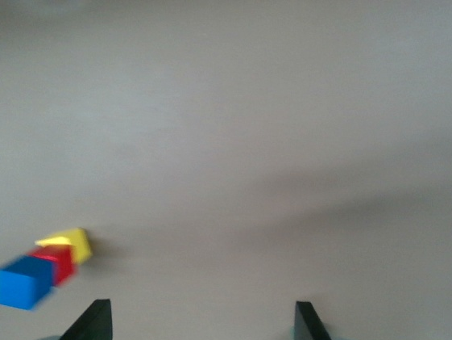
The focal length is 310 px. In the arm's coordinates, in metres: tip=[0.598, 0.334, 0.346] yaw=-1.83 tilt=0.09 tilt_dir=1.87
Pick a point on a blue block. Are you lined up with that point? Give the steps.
Blue block: pixel (24, 282)
Going straight down, the gripper lands at: (235, 196)
Error right in the image ≈ -0.262 m
Error up in the image ≈ -0.085 m
Image right, in the arm's axes = (cos(yaw), sin(yaw)) = (cos(-1.83), sin(-1.83)) = (-0.256, -0.967)
Image up, in the arm's axes = (-sin(yaw), cos(yaw)) = (0.967, -0.256)
Move = error right × image right + error up × image up = -0.262 × (-0.256, -0.967) + (-0.085) × (0.967, -0.256) = (-0.015, 0.275) m
Goal = tip + move = (0.598, 0.334) + (-0.015, 0.275) = (0.583, 0.609) m
Distance to move = √((-0.015)² + 0.275²) = 0.275 m
Lined up (within 0.02 m)? 0.275 ≥ 0.02, so no
